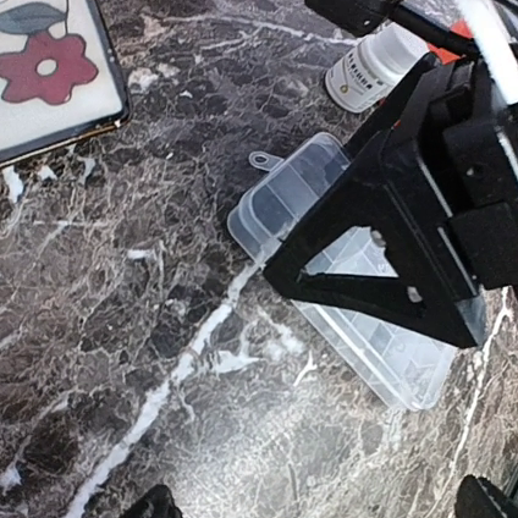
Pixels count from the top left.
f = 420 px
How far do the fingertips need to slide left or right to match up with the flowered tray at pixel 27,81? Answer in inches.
4.3 in left

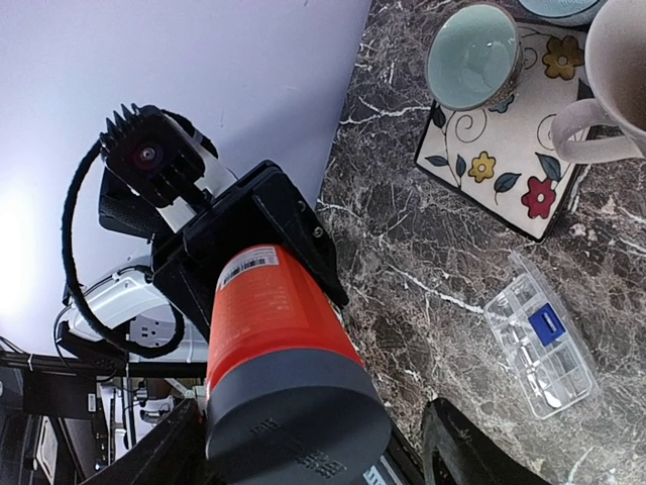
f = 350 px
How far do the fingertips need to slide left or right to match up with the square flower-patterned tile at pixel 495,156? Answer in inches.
7.4 in right

